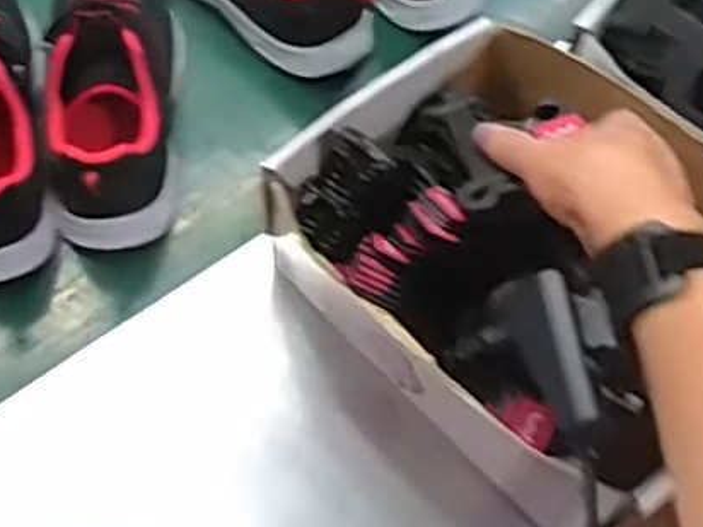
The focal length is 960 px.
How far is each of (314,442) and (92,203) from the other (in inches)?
7.66

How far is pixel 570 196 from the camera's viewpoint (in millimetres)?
438

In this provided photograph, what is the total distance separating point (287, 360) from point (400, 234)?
10.6 cm

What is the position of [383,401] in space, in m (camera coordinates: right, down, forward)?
(0.013, 0.073, 0.534)

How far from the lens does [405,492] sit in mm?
527

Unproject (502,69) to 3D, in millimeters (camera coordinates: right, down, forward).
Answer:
(87, -119, 599)

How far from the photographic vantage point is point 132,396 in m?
0.54

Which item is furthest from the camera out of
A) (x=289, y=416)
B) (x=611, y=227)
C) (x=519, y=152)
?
(x=289, y=416)

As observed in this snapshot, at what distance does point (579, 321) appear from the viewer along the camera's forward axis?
0.42 metres

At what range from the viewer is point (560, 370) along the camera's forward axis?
41.5cm

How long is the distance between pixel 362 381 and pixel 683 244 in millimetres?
206

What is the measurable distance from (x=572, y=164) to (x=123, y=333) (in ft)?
0.86

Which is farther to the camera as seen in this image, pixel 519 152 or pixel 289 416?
pixel 289 416

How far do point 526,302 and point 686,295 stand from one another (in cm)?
8.3

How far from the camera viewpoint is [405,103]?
0.56 metres

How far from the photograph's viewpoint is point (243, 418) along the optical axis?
1.794ft

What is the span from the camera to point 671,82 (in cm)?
58.6

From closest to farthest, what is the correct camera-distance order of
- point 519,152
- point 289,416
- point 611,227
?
point 611,227 < point 519,152 < point 289,416

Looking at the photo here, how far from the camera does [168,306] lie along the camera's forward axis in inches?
21.86

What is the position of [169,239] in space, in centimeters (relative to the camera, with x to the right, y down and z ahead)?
(-11.8, -1.6, 60.1)
